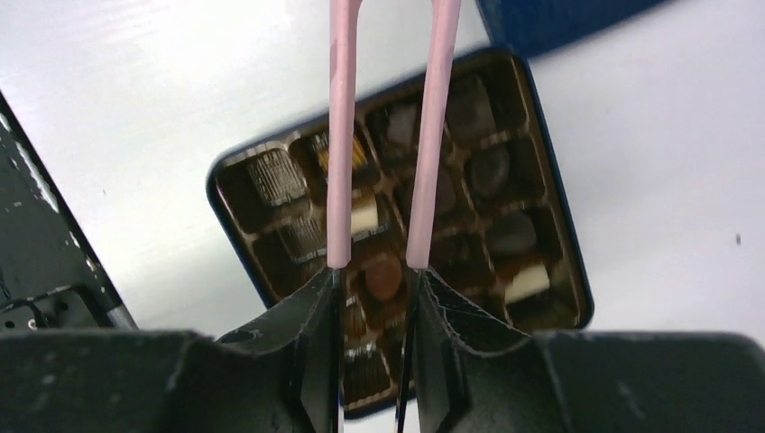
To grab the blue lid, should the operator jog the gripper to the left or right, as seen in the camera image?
right
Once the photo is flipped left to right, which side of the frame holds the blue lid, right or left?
left
